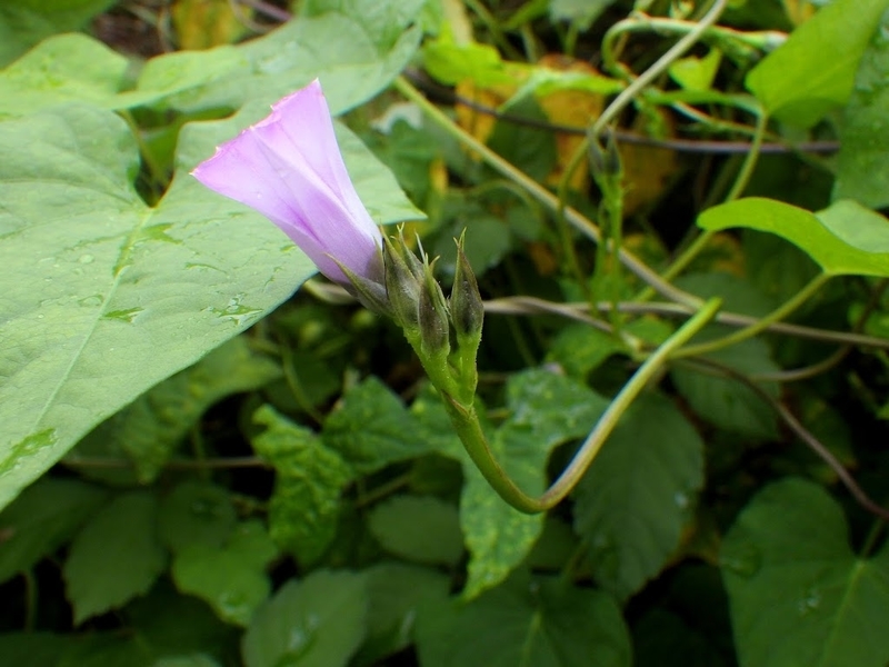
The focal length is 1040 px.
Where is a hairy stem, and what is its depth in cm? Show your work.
Location: (593, 439)
Edge pixels: (485, 477), (718, 308)
Apparent span = sqrt((718 - 485)^2 + (477 - 308)^2) = 288 px
Physical span ≈ 3.0 cm
Depth = focal length * physical span / apparent span = 1040 * 3.0 / 288 = 10.8 cm
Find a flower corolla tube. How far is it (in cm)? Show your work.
Location: (300, 186)
Edge pixels: (253, 126), (378, 281)
Apparent span = sqrt((378 - 253)^2 + (281 - 126)^2) = 199 px
Physical span ≈ 1.8 cm
Depth = focal length * physical span / apparent span = 1040 * 1.8 / 199 = 9.4 cm
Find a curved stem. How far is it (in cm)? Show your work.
Location: (541, 195)
Edge pixels: (395, 83), (695, 308)
Apparent span = sqrt((695 - 395)^2 + (308 - 83)^2) = 375 px
Physical span ≈ 6.2 cm
Depth = focal length * physical span / apparent span = 1040 * 6.2 / 375 = 17.2 cm
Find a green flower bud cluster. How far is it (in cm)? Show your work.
Location: (432, 314)
Edge pixels: (388, 238), (475, 391)
Apparent span = sqrt((475 - 388)^2 + (391 - 238)^2) = 176 px
Physical span ≈ 1.6 cm
Depth = focal length * physical span / apparent span = 1040 * 1.6 / 176 = 9.5 cm
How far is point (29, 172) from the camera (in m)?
0.116
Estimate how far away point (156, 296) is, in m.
0.100
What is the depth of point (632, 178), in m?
0.202
